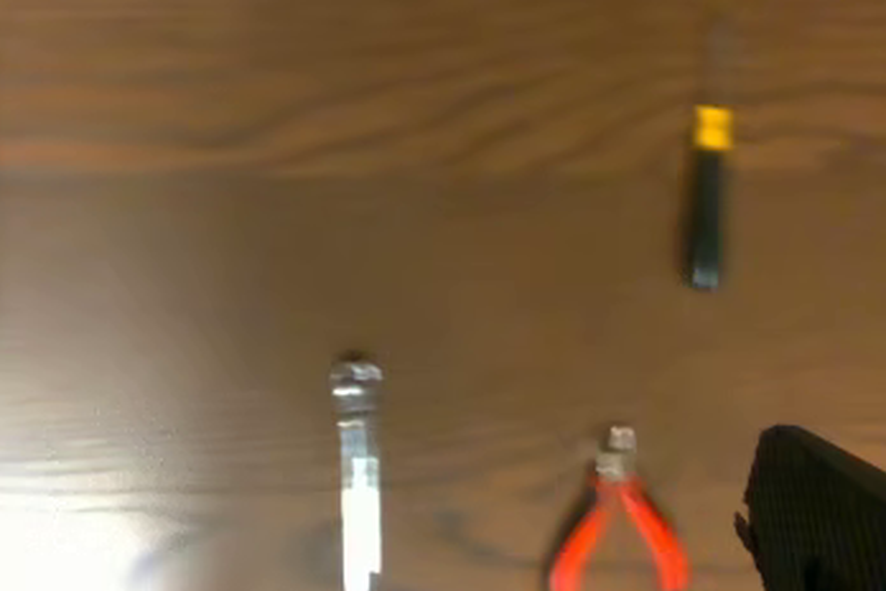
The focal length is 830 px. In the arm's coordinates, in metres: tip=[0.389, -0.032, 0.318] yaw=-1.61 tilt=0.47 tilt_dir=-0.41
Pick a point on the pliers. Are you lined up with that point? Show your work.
Pliers: at (614, 490)
Where the gripper would land: (228, 266)
Error right in the picture ≈ 0.209 m
Error up in the picture ≈ -0.124 m
Picture right, in the arm's axes = (cos(yaw), sin(yaw)) = (cos(-1.61), sin(-1.61)) = (-0.039, -0.999)
Picture up, in the arm's axes = (-sin(yaw), cos(yaw)) = (0.999, -0.039)
Move = error right × picture right + error up × picture up = 0.209 × (-0.039, -0.999) + (-0.124) × (0.999, -0.039) = (-0.132, -0.204) m
Target = tip + move = (0.389, -0.032) + (-0.132, -0.204) = (0.257, -0.236) m
Distance to move = √((-0.132)² + (-0.204)²) = 0.243 m
Lined up (within 0.02 m)? 0.243 ≥ 0.02, so no
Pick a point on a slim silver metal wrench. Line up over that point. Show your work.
Slim silver metal wrench: at (355, 378)
Where the gripper would land: (228, 266)
Error right in the picture ≈ 0.065 m
Error up in the picture ≈ -0.058 m
Picture right, in the arm's axes = (cos(yaw), sin(yaw)) = (cos(-1.61), sin(-1.61)) = (-0.039, -0.999)
Picture up, in the arm's axes = (-sin(yaw), cos(yaw)) = (0.999, -0.039)
Move = error right × picture right + error up × picture up = 0.065 × (-0.039, -0.999) + (-0.058) × (0.999, -0.039) = (-0.060, -0.063) m
Target = tip + move = (0.389, -0.032) + (-0.060, -0.063) = (0.329, -0.095) m
Distance to move = √((-0.060)² + (-0.063)²) = 0.087 m
Lined up already (within 0.02 m)? 0.087 ≥ 0.02, so no
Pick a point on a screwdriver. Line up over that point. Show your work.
Screwdriver: at (711, 133)
Where the gripper would land: (228, 266)
Error right in the picture ≈ 0.259 m
Error up in the picture ≈ 0.071 m
Picture right, in the arm's axes = (cos(yaw), sin(yaw)) = (cos(-1.61), sin(-1.61)) = (-0.039, -0.999)
Picture up, in the arm's axes = (-sin(yaw), cos(yaw)) = (0.999, -0.039)
Move = error right × picture right + error up × picture up = 0.259 × (-0.039, -0.999) + 0.071 × (0.999, -0.039) = (0.061, -0.262) m
Target = tip + move = (0.389, -0.032) + (0.061, -0.262) = (0.450, -0.294) m
Distance to move = √(0.061² + (-0.262)²) = 0.269 m
Lined up already (within 0.02 m)? 0.269 ≥ 0.02, so no
